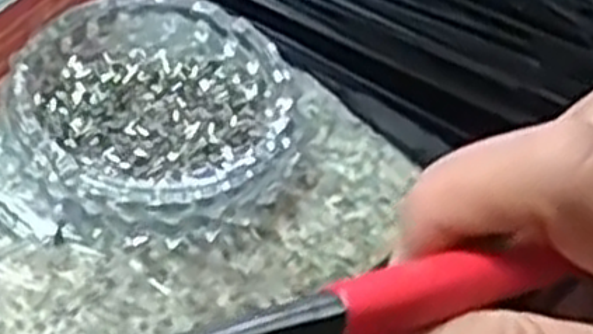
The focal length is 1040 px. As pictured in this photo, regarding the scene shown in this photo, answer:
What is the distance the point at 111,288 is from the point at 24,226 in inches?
1.82

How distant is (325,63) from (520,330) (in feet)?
1.010

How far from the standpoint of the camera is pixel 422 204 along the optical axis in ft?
0.653

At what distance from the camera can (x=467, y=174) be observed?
0.194 metres

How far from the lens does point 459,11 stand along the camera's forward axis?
48.5 cm

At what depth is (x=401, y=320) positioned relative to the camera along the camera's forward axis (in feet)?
0.642

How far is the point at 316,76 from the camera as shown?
0.495 meters

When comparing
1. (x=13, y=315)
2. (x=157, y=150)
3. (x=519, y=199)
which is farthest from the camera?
(x=157, y=150)

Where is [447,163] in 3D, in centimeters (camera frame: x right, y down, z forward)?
(2.8, 0.0, 19.9)

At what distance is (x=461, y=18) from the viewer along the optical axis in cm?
48.2

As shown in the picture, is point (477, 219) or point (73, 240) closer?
point (477, 219)

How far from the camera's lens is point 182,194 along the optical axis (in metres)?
0.409

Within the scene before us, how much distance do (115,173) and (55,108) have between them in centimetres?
4.0

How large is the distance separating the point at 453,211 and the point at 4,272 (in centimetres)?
24.7

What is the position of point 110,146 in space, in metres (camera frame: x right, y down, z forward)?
(-0.078, -0.009, 0.430)

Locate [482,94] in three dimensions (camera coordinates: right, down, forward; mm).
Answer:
(79, -31, 467)

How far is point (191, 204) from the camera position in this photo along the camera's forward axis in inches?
16.06

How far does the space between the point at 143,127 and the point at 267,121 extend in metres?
0.052

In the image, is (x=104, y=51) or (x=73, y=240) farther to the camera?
(x=104, y=51)

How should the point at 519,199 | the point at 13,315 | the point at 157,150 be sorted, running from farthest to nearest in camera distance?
the point at 157,150, the point at 13,315, the point at 519,199

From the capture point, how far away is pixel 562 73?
47.5 cm

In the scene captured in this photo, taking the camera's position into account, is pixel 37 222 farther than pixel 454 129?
No

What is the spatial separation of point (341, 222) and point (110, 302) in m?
0.108
